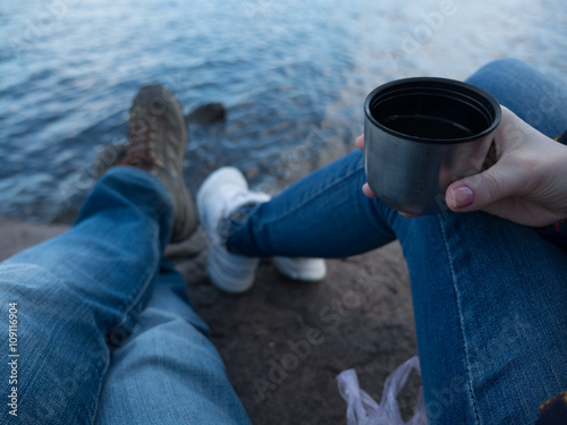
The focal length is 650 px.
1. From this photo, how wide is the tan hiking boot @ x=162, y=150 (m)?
0.107
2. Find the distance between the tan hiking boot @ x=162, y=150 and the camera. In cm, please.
94.9
